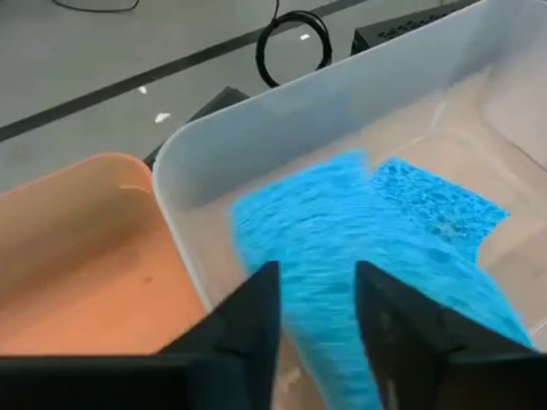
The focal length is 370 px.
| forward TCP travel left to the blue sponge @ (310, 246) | 2.9 centimeters |
